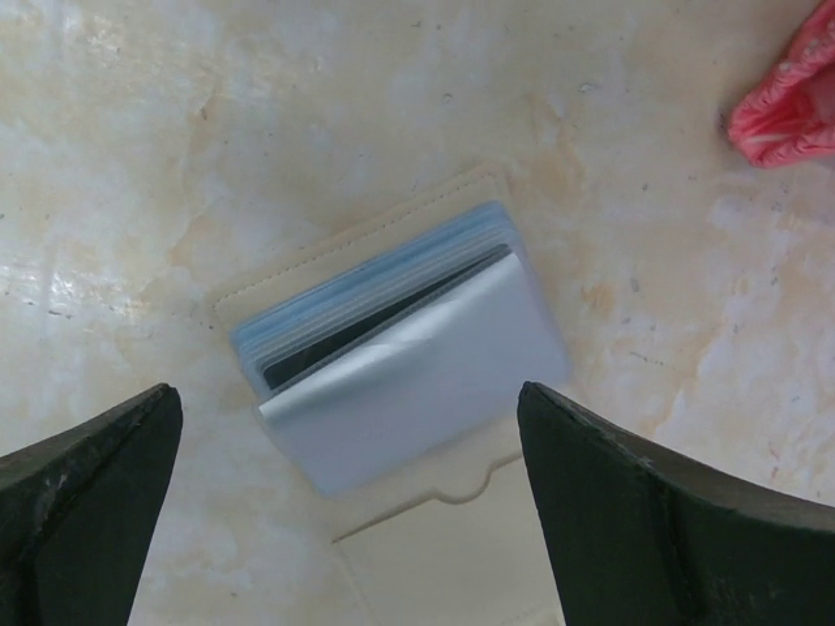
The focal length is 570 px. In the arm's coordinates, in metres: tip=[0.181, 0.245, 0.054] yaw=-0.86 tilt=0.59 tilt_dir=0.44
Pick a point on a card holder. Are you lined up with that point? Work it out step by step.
Card holder: at (398, 365)
Spot straight below the gripper: (338, 365)
Gap right in the picture ≈ 0.019 m
Gap up in the picture ≈ -0.002 m
Picture right, in the arm's axes = (cos(yaw), sin(yaw)) = (cos(-0.86), sin(-0.86)) = (0.652, -0.758)
Picture up, in the arm's axes = (-sin(yaw), cos(yaw)) = (0.758, 0.652)
Move = gap right * picture right + gap up * picture up = 0.019 * (0.652, -0.758) + (-0.002) * (0.758, 0.652) = (0.011, -0.016) m
Goal = tip + move = (0.181, 0.245) + (0.011, -0.016) = (0.192, 0.229) m
Distance to move = sqrt(0.011^2 + (-0.016)^2) = 0.019 m
Lined up (within 0.02 m)? 0.019 < 0.02, so yes
